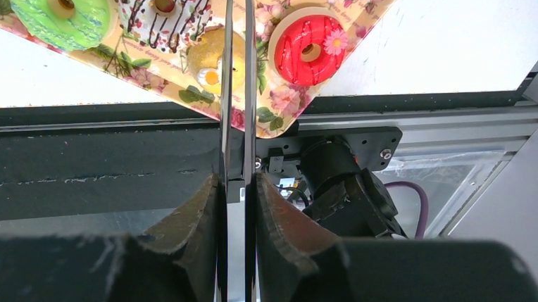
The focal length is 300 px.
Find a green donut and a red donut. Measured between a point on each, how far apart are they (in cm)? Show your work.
Green donut: at (62, 8), depth: about 21.5 cm
Red donut: at (315, 33), depth: about 24.4 cm
Offset across the image: about 18.8 cm
Depth offset = 24.4 - 21.5 = 2.9 cm
Total distance = sqrt(offset across the image^2 + depth offset^2) = sqrt(18.8^2 + 2.9^2) = 19.0 cm
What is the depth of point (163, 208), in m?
0.409
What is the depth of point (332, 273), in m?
0.037
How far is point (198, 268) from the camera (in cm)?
6.2
